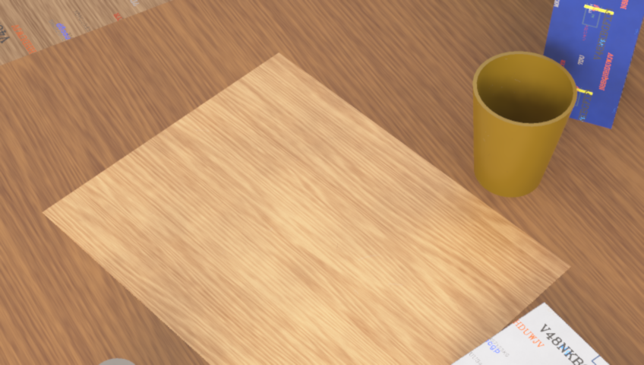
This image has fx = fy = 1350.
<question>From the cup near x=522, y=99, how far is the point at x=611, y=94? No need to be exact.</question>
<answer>3 inches</answer>
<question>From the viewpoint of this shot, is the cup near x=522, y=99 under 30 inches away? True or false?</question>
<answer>false</answer>
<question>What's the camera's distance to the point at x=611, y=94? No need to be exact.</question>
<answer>44 inches</answer>
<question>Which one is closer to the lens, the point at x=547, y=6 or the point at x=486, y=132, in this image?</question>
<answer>the point at x=486, y=132</answer>
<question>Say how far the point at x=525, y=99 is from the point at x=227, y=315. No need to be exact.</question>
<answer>12 inches</answer>
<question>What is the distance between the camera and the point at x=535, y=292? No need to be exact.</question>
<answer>41 inches</answer>
